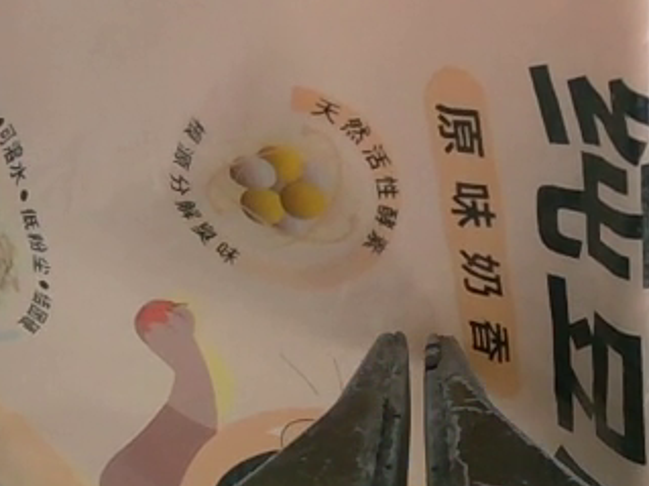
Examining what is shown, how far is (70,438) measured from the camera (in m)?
0.22

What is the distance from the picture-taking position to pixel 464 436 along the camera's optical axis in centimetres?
9.6

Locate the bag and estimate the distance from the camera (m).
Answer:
(230,21), 0.157 m

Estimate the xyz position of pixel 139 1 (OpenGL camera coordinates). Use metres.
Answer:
(-0.033, 0.044, -0.166)

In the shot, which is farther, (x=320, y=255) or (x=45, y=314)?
(x=45, y=314)

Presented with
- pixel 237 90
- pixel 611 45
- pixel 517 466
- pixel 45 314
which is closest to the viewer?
pixel 517 466

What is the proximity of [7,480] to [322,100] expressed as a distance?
0.508 ft

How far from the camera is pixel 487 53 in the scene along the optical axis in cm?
13.5

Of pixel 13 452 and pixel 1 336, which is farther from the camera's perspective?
pixel 13 452

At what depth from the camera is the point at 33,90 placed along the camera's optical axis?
7.28 inches

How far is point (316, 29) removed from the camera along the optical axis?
5.90 inches

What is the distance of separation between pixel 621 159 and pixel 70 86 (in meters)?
0.11

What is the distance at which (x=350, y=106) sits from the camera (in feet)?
0.50

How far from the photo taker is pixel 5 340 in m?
0.22

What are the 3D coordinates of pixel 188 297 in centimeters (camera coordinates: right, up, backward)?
(-2.7, -1.1, -18.4)

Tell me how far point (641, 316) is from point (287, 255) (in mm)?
70

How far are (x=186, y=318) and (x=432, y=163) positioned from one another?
6.7 cm

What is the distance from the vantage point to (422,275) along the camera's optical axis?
15.5 centimetres
